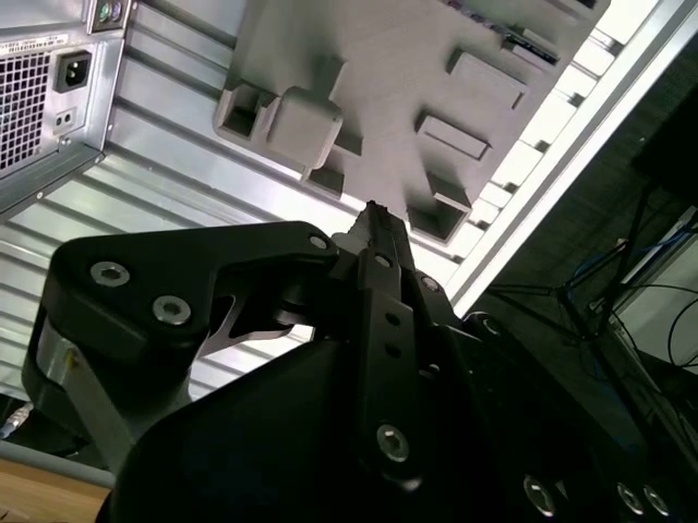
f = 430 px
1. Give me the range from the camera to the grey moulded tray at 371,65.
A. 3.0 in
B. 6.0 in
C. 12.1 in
C
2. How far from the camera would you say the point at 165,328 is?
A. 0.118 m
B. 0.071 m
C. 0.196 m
B
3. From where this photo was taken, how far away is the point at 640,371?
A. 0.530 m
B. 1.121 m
B
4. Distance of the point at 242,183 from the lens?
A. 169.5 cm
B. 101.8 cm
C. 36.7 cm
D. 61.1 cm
C
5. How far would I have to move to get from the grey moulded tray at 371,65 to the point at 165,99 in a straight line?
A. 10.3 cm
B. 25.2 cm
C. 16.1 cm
C
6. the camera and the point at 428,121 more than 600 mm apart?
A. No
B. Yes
A
